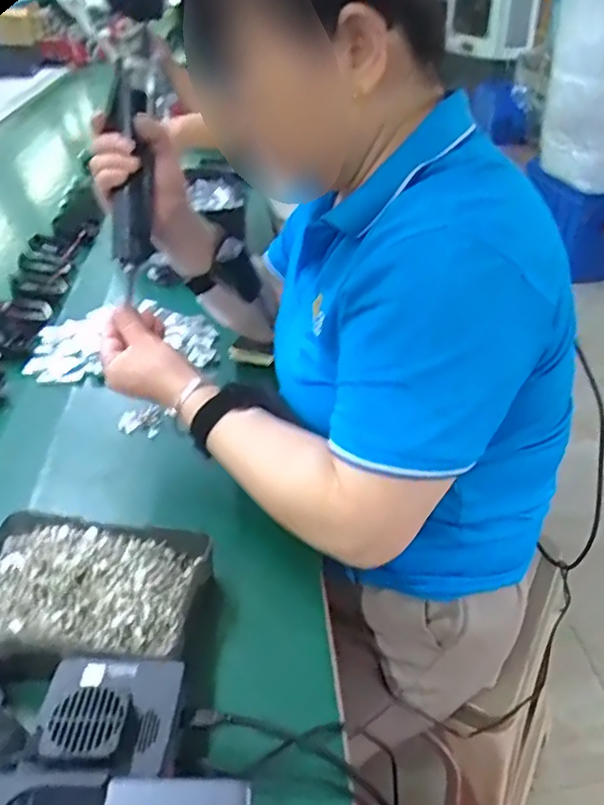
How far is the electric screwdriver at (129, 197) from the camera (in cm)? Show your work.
Edge pixels: (129, 67), (129, 305)
Real size across the view ~ 22.4 cm
Size in the image = 305 - 67 = 238 px
Focal length ~ 630 px
Distance from the camera = focal length * real size / size in the image = 630 * 22.4 / 238 = 59.3 cm
